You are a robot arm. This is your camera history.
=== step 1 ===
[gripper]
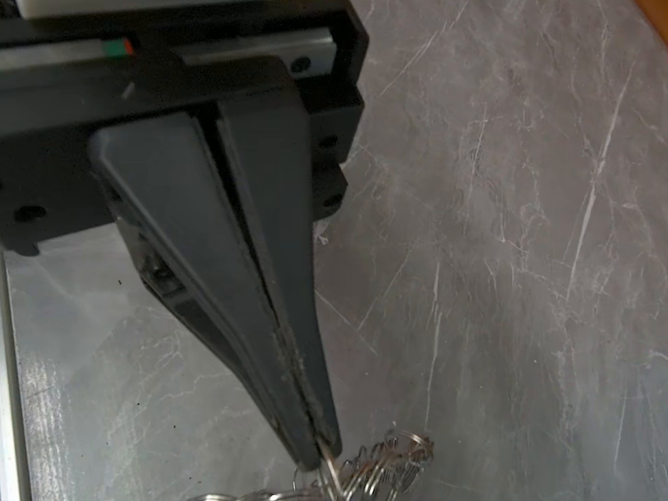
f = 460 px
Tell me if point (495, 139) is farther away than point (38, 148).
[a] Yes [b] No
[a]
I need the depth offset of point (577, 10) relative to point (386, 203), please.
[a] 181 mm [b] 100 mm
[a]
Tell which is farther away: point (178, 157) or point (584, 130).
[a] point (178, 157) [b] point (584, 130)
[b]
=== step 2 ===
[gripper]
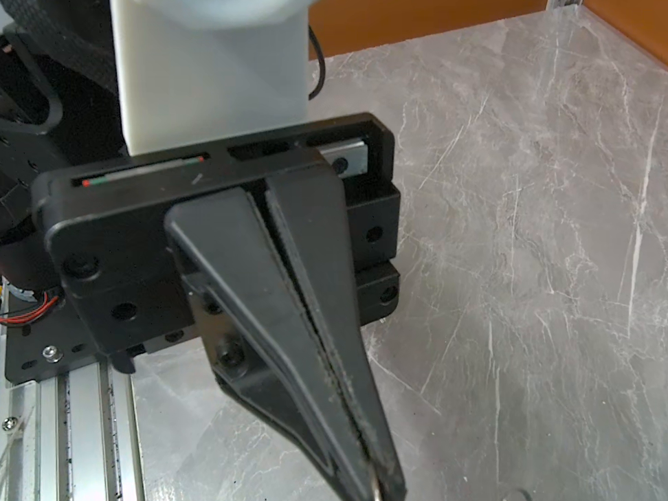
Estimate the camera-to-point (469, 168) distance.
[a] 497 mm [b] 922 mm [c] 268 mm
[a]
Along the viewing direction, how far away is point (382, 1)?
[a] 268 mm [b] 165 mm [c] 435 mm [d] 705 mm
[d]
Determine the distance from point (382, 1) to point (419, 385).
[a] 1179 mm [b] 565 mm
[b]
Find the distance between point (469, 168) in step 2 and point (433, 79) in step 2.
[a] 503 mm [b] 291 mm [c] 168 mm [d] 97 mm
[c]
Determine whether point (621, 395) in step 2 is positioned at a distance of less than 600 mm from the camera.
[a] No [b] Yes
[b]
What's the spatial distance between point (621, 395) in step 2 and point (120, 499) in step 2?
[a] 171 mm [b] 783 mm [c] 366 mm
[c]
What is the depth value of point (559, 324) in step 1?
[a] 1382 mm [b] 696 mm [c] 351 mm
[c]
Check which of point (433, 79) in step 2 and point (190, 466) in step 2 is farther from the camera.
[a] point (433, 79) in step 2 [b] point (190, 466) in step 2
[a]
